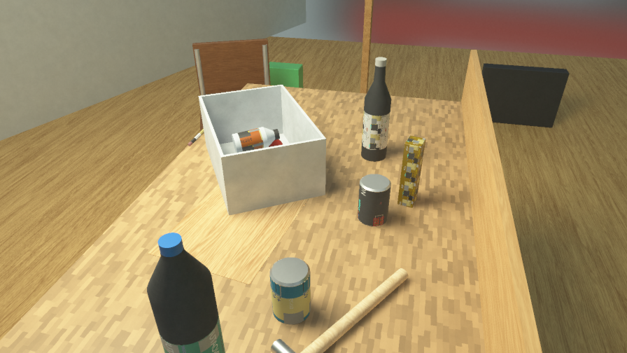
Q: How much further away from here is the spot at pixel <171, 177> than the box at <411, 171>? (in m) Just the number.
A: 0.18
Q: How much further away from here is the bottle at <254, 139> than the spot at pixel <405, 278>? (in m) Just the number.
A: 0.31
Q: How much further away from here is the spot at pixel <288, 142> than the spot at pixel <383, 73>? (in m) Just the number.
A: 0.22
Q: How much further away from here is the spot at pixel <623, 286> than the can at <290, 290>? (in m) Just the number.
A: 1.32
